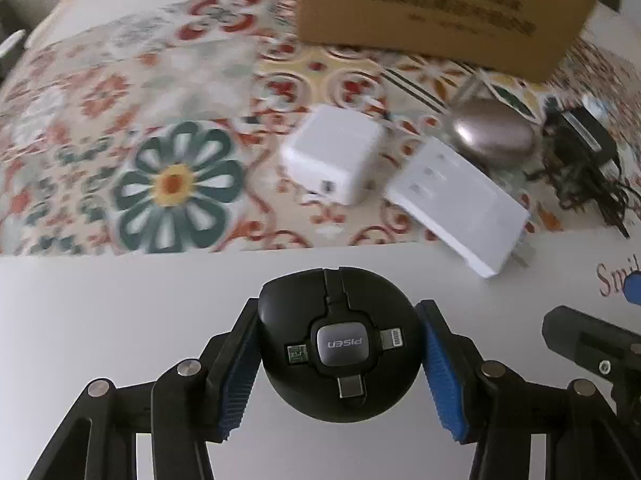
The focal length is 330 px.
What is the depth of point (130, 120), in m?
0.20
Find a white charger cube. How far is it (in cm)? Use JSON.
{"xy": [334, 153], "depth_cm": 15.8}
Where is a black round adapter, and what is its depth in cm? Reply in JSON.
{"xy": [339, 349], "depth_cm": 9.0}
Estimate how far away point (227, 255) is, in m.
0.16
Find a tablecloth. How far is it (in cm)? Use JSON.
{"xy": [79, 315], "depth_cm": 13.9}
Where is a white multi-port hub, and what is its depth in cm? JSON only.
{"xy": [461, 209], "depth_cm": 16.6}
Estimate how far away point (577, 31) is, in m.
0.17
